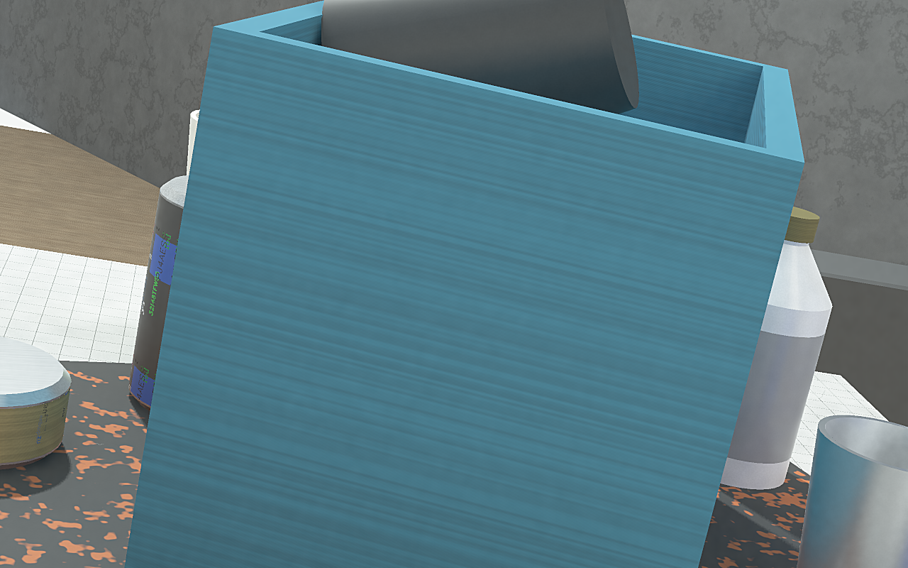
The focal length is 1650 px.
(1) Which lies at the greater depth: the spot at pixel 554,383 or the spot at pixel 32,409?
Solution: spot at pixel 32,409
(2) Looking at this photo, what's the depth of the spot at pixel 696,511 in inches? A rough figure will do.
Solution: 22
(3) What's the depth of the spot at pixel 274,178 in this frame in inches? A rough figure will do.
Solution: 22
(4) The spot at pixel 228,319 is how far from the camera in inches? A rough figure will do.
Solution: 23
